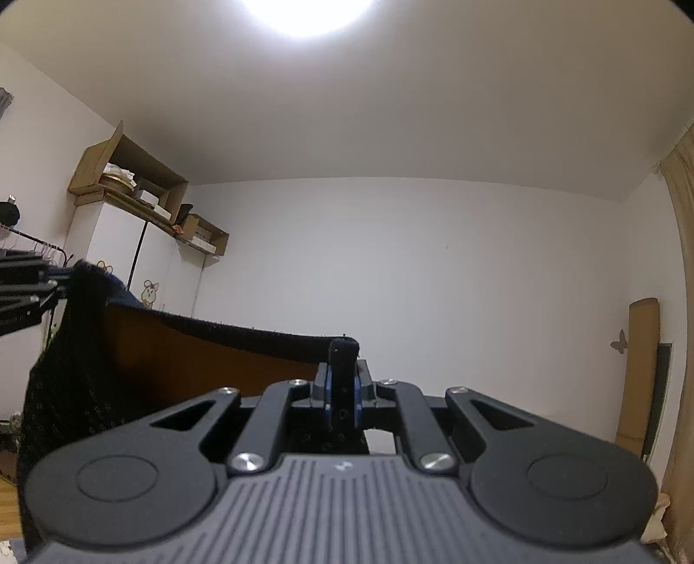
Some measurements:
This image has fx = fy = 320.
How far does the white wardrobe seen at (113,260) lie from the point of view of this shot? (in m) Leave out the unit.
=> 1.75
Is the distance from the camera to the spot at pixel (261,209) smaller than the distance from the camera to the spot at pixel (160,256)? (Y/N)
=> N.
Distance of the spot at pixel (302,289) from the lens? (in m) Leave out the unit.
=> 2.32
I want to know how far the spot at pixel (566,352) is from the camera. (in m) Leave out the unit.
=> 1.66
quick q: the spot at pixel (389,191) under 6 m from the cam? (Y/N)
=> Y.
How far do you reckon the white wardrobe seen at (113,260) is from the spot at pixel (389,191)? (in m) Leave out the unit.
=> 2.01
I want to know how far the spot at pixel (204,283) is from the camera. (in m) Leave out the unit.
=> 2.63
